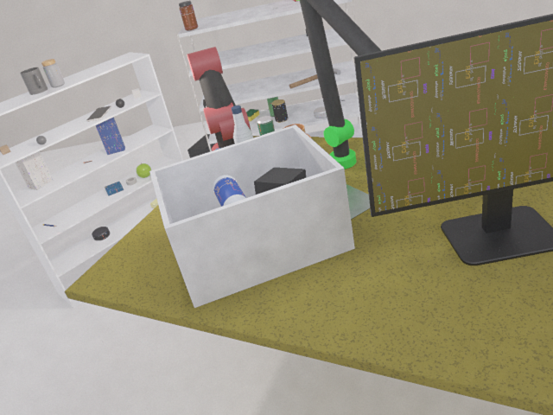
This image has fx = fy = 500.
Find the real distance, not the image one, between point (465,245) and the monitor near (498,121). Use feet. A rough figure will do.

Roughly 1 ft

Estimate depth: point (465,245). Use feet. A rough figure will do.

Roughly 4 ft

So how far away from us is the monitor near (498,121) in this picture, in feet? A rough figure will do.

Roughly 3 ft

